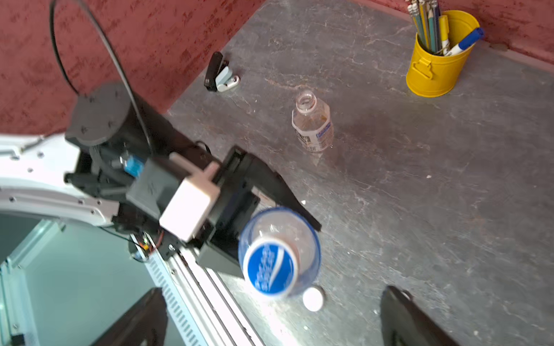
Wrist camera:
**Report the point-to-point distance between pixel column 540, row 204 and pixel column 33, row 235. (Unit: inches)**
49.3

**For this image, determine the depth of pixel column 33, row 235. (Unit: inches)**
29.5

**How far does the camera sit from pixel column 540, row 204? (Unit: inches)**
16.0

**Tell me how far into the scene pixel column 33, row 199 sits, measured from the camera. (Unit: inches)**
14.5

